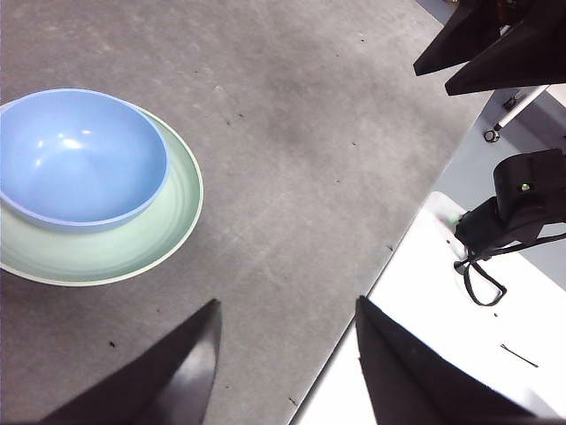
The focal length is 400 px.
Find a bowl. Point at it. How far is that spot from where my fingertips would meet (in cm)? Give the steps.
Where the fingertips would meet: pixel (292, 309), depth ≈ 12.3 cm
Bowl: pixel (80, 155), depth ≈ 35.1 cm
Ahead = object depth − fingertip depth = 35.1 − 12.3 = 22.8 cm
Right of the fingertips ≈ -18.2 cm
Down from the fingertips ≈ -8.0 cm
Distance = √(ahead² + right² + down²) = √(22.8² + (-18.2)² + (-8.0)²) = 30.3 cm
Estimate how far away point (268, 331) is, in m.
0.374
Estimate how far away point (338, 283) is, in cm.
43.3
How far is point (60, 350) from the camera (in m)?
0.301
